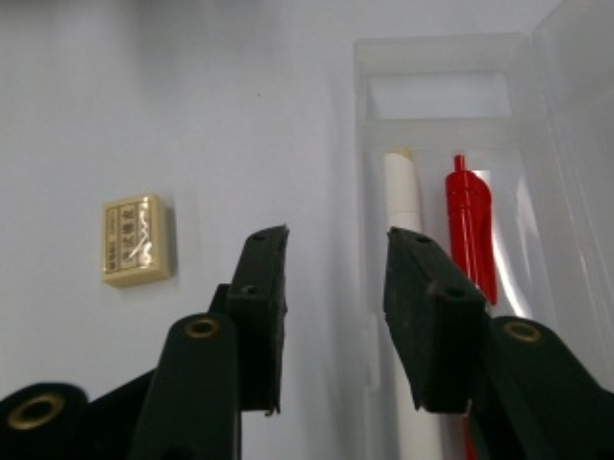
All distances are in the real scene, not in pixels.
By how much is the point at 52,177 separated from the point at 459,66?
0.192m

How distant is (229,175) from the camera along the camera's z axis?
17.9 cm

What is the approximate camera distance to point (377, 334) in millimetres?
150

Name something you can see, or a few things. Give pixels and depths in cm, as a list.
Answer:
- red pen [467,225]: 15.2 cm
- white pen [403,206]: 15.6 cm

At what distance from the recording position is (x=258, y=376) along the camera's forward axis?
0.248 feet

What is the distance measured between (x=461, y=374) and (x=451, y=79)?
15.5cm

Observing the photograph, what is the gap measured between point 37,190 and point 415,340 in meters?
0.178

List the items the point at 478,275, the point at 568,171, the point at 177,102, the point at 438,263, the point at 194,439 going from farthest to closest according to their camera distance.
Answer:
the point at 177,102, the point at 568,171, the point at 478,275, the point at 438,263, the point at 194,439

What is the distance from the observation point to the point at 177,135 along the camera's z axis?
188 mm

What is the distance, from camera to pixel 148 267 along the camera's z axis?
0.151 metres

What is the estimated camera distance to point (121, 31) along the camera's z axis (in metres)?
0.217

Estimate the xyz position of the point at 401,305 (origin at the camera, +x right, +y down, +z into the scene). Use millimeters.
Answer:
(20, 16, 88)

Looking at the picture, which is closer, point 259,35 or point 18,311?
point 18,311

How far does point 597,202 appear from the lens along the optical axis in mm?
164

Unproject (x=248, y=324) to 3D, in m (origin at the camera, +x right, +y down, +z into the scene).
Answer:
(-0.010, 0.017, 0.073)

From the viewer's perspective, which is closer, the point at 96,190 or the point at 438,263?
the point at 438,263

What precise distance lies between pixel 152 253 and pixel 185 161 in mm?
49

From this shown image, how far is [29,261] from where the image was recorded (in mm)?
169
